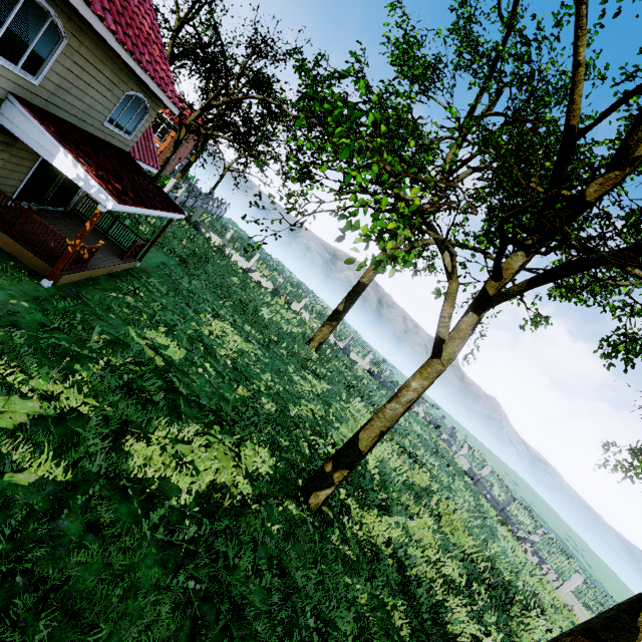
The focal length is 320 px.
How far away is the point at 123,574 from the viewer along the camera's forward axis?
16.4 ft

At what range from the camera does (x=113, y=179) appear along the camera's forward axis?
951cm

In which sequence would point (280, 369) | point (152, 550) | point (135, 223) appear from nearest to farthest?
1. point (152, 550)
2. point (280, 369)
3. point (135, 223)

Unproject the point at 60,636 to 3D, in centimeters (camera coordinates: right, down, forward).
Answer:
(-325, 394, 401)

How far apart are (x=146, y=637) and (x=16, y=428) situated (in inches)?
155

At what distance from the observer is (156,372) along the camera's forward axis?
373 inches

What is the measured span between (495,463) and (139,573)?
243 feet

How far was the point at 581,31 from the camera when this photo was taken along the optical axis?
8.00 m

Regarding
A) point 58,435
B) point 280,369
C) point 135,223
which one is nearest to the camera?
point 58,435

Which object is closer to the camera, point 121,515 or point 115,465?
point 121,515

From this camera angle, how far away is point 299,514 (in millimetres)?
9094

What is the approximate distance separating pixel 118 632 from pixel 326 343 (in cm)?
2558

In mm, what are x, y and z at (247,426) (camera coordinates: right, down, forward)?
(-2448, 3513, 10656)

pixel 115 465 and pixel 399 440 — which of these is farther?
pixel 399 440

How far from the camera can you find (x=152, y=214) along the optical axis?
10.9 metres

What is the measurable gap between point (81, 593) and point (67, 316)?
6681 millimetres

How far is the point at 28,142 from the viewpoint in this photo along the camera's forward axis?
7.95 m

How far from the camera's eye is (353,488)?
1205cm

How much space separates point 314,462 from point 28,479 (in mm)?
8644

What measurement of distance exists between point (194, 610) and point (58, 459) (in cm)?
344

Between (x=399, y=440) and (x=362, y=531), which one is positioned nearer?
(x=362, y=531)

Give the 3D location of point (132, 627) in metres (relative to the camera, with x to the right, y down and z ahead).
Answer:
(-2.62, 4.27, 4.47)

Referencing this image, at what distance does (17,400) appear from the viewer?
591 centimetres
